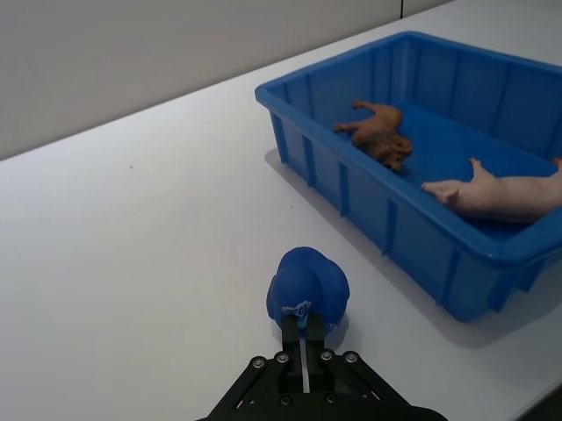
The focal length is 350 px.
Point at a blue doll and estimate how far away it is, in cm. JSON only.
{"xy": [308, 288], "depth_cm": 16.7}
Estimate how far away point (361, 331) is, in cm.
19.4
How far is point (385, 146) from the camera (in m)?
0.26
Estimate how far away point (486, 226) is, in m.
0.23
